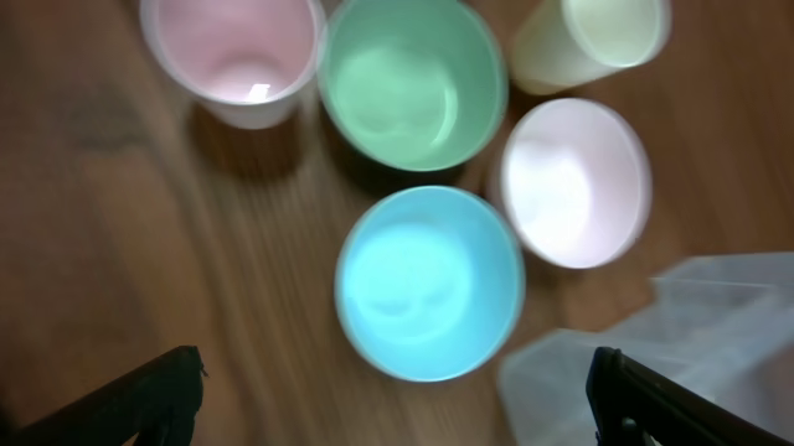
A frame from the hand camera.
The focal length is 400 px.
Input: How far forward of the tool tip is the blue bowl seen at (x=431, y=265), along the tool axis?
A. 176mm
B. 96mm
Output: A
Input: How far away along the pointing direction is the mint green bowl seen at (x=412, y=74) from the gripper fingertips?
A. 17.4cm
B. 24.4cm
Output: B
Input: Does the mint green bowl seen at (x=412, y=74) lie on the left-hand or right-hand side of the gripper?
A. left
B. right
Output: B
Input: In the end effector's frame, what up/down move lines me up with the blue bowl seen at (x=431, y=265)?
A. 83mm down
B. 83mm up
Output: A
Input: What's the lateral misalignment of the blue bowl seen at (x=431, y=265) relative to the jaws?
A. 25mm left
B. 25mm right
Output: B
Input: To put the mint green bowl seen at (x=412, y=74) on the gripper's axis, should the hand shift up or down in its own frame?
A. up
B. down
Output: A
